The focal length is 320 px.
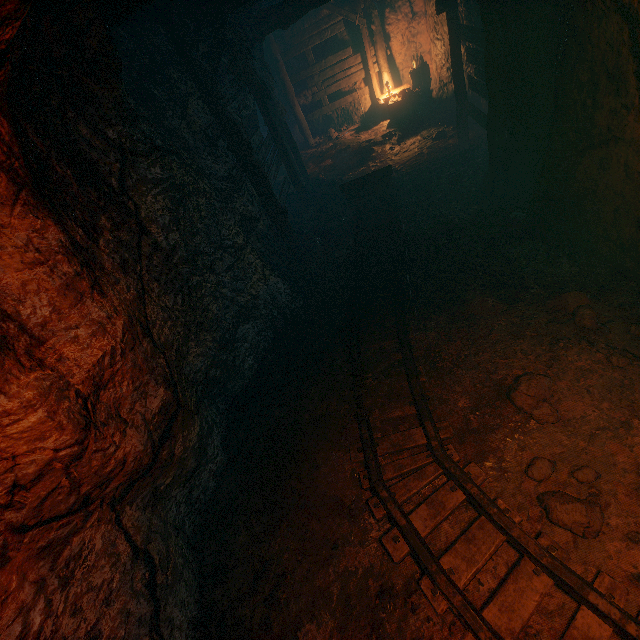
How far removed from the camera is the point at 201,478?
13.3 ft

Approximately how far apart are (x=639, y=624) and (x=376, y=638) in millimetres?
1890

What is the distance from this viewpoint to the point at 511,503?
2984 mm

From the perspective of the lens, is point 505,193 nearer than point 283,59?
Yes

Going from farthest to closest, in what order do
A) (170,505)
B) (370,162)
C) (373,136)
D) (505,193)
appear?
1. (373,136)
2. (370,162)
3. (505,193)
4. (170,505)

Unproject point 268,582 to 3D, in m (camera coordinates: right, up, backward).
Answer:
(-0.53, -2.71, -3.31)

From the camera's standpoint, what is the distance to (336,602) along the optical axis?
3.00 meters

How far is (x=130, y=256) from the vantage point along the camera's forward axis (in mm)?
3514

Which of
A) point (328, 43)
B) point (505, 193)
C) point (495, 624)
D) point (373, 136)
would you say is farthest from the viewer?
point (328, 43)

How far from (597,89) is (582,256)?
191 cm

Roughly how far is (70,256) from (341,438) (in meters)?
3.28

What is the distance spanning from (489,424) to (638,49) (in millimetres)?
3688

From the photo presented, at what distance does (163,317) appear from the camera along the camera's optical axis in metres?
3.84

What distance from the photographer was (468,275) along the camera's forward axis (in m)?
4.99

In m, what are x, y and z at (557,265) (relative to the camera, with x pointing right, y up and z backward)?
(3.30, 0.76, -4.44)

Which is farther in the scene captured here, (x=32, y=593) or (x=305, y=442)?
(x=305, y=442)

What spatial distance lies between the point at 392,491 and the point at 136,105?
5.65 meters

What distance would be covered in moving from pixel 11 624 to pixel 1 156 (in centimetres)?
293

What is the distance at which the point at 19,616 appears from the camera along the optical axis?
2.07m

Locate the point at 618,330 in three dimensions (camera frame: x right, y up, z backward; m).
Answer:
(3.31, -0.12, -3.55)

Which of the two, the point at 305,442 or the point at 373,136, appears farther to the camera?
the point at 373,136

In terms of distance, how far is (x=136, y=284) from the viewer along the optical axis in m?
3.52

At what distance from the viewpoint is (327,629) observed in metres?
2.89
